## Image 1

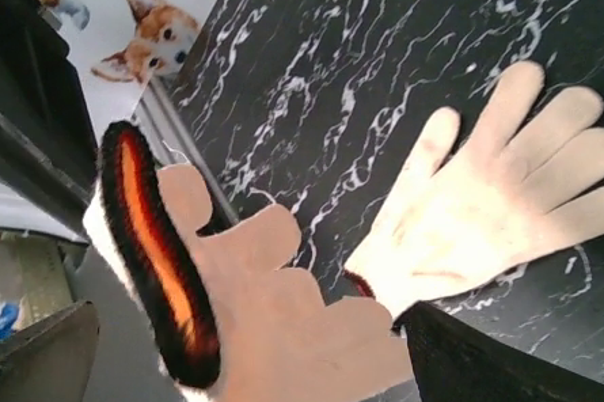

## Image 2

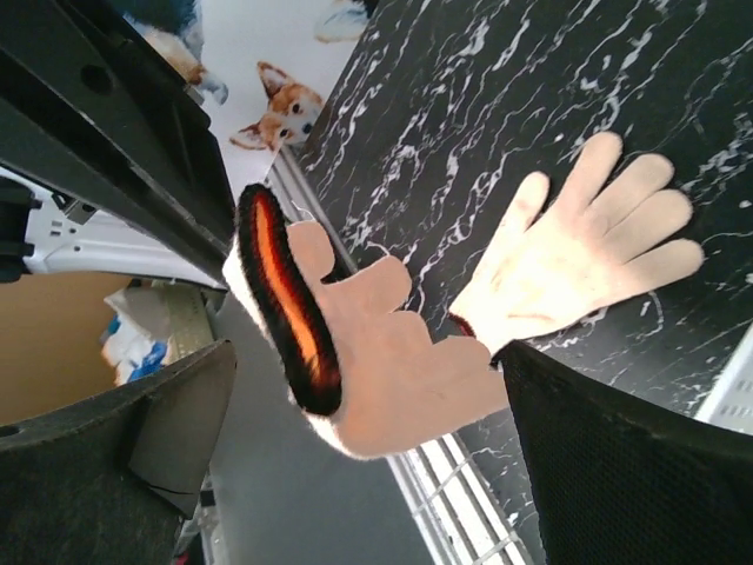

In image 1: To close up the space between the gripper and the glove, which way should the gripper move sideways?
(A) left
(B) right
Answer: (B) right
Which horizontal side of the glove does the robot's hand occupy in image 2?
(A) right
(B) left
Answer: (B) left
